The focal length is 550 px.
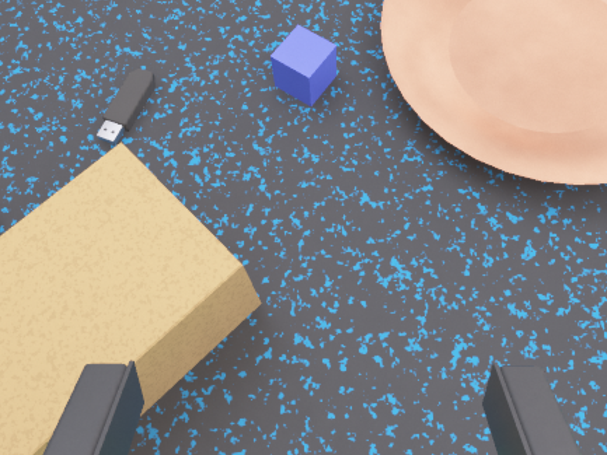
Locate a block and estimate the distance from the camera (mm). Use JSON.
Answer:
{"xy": [304, 65], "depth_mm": 323}

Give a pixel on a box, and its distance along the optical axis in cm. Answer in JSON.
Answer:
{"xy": [79, 308], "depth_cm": 23.3}

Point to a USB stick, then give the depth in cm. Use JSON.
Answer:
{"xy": [126, 105], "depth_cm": 34.2}

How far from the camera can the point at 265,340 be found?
0.952 feet

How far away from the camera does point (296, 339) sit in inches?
11.40

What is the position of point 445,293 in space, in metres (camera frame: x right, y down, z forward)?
(0.077, 0.036, 0.295)

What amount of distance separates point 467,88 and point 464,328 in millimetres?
150

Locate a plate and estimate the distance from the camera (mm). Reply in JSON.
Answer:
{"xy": [540, 69], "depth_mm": 343}

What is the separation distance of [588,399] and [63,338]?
0.818ft

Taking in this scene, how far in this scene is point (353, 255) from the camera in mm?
306

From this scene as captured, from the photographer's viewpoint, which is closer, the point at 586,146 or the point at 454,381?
the point at 454,381

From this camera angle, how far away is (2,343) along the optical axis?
0.23 metres

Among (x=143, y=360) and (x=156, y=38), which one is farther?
(x=156, y=38)

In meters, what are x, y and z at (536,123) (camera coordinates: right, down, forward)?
(0.140, -0.062, 0.328)

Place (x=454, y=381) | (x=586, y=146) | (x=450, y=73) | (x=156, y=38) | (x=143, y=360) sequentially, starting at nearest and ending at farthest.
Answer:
1. (x=143, y=360)
2. (x=454, y=381)
3. (x=586, y=146)
4. (x=450, y=73)
5. (x=156, y=38)

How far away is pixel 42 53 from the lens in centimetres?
37.2

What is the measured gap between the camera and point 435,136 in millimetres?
333

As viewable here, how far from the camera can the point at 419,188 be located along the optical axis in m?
0.32

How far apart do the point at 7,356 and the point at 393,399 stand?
0.582 ft

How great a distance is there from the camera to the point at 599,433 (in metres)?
0.26

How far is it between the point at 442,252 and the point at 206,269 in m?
0.14
